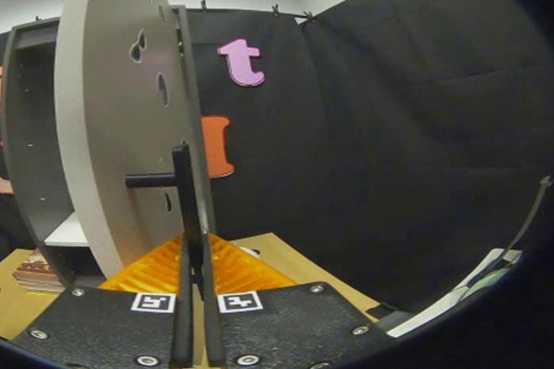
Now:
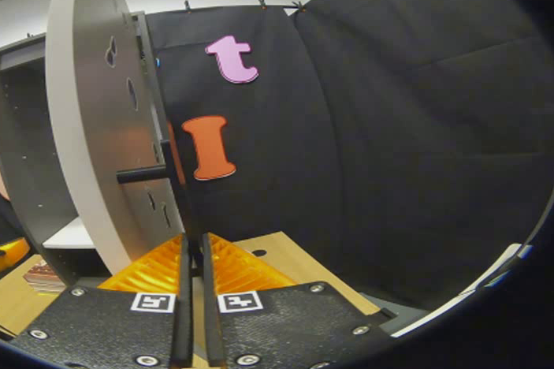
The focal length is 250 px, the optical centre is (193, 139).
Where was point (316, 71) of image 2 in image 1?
[318, 80]
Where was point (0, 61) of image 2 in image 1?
[19, 38]
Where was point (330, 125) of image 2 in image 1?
[327, 133]
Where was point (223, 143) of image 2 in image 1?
[224, 143]
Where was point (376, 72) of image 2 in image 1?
[377, 87]
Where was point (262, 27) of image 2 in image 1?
[272, 34]
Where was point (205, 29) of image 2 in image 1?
[218, 30]
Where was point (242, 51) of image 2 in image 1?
[252, 55]
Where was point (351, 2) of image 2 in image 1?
[361, 19]
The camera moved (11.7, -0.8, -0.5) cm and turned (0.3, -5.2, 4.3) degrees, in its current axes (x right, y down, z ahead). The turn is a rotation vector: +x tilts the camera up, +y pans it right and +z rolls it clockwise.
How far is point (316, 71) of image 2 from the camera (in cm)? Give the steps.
In image 1: (318, 80)
Lens distortion: too large to triangulate
Depth by eye ≈ 111.3 cm
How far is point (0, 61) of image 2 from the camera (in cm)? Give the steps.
In image 1: (19, 38)
Lens distortion: too large to triangulate
Depth by eye ≈ 47.9 cm
